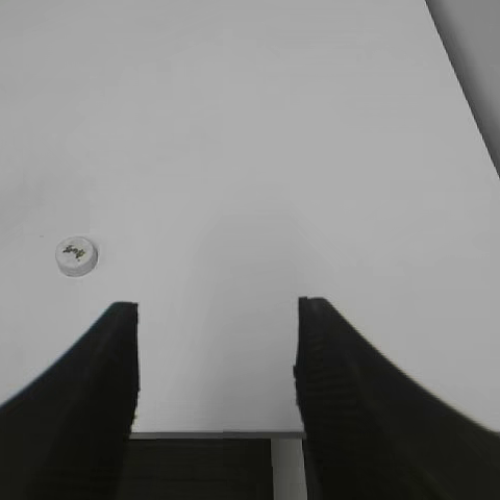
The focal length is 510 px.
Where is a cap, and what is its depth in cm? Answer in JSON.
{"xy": [76, 254], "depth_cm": 38.5}
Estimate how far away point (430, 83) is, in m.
0.534
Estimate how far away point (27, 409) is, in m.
0.076
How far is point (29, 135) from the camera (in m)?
0.474
